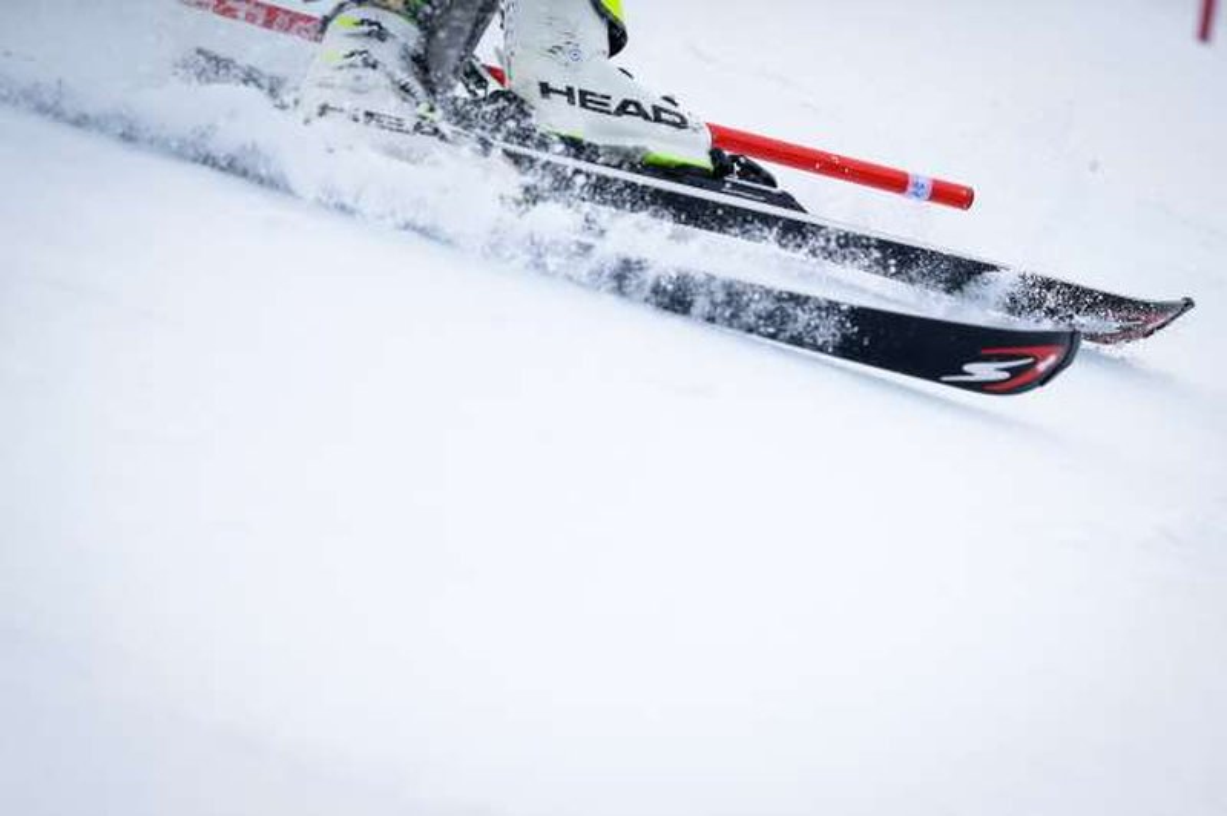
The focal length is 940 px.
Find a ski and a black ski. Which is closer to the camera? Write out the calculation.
Ski: pixel (770, 304), depth ~ 118.5 cm
Black ski: pixel (782, 226), depth ~ 138.8 cm
Depths: 118.5 < 138.8
Answer: ski
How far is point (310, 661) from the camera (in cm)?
60.8
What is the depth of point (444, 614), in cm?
65.1
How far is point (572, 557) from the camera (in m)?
0.714
